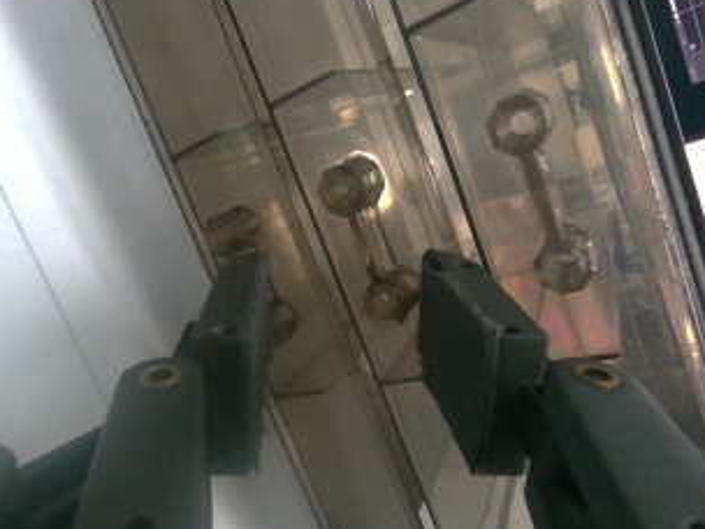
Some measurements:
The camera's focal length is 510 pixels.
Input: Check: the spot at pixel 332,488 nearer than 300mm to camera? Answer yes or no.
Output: yes
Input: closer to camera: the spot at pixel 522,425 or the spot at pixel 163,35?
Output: spot at pixel 522,425
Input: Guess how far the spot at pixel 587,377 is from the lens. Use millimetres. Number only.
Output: 69
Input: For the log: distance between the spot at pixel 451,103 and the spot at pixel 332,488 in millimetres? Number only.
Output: 100
